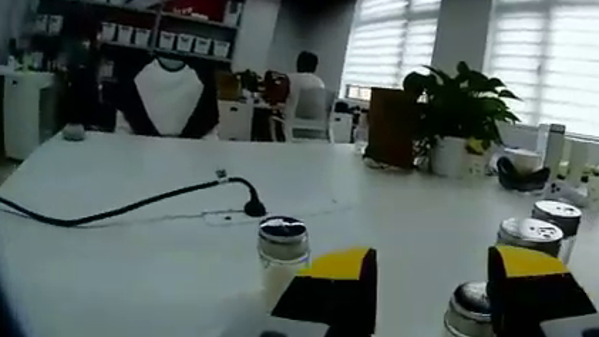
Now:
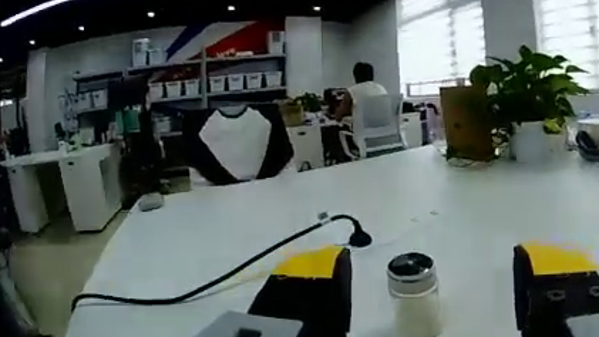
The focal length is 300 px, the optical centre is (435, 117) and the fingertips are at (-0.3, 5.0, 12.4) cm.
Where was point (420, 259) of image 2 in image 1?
[293, 225]
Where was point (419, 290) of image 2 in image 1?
[287, 257]
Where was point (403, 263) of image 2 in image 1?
[276, 225]
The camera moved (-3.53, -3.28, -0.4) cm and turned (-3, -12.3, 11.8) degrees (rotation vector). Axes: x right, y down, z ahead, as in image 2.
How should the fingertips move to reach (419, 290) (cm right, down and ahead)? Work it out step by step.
Same point in image 1: (287, 257)
Lens distortion: significant, but it mostly cancels in the depth
Corrected for the turn = (287, 257) rotated by (3, 12.3, -11.8) degrees = (389, 248)
Shift in y = 248 − 290 = -42 px
Pixels from centre = 248 − 117 = 131 px
Depth = (focal length × move down − pixels from centre × move ahead) ÷ shift = (300 × (-3.28) − 131 × (-0.4)) ÷ (-42) = (-984 − (-52.4)) ÷ (-42) = -931.6 ÷ (-42) = 22.2 cm
Right of the camera ≈ -1.4 cm
Down from the camera ≈ 14.7 cm
Offset = (right, down, depth) − fingertips = (-1.4, 14.7, 22.2) − (-0.3, 5.0, 12.4) = (-1.1, 9.7, 9.8) cm
Between the fingers? no
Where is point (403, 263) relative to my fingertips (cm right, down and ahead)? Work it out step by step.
Same point in image 1: (276, 225)
Lens distortion: too large to triangulate
Depth by eye ≈ 24.6 cm
Right of the camera ≈ -2.9 cm
Down from the camera ≈ 13.2 cm
Offset = (right, down, depth) − fingertips = (-2.9, 13.2, 24.6) − (-0.3, 5.0, 12.4) = (-2.6, 8.2, 12.2) cm
Between the fingers? no
